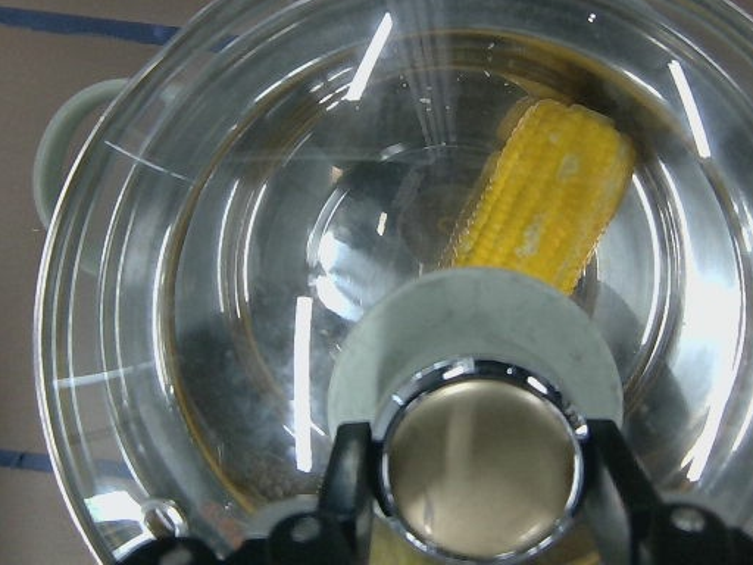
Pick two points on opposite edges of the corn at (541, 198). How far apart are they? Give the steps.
Actual size ≈ 5.0 cm
Endpoints: (492, 171), (604, 233)
Size in the image = √((604 − 492)² + (233 − 171)²) = 128 px
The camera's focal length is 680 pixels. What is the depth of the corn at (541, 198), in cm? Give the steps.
Distance = focal length × actual size ÷ size in the image = 680 × 5.0 ÷ 128 = 26.6 cm
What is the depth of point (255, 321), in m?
0.28
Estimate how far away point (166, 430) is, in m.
0.22
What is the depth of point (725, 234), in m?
0.23
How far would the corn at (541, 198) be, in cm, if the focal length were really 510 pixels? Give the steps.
Distance = focal length × actual size ÷ size in the image = 510 × 5.0 ÷ 128 = 19.9 cm
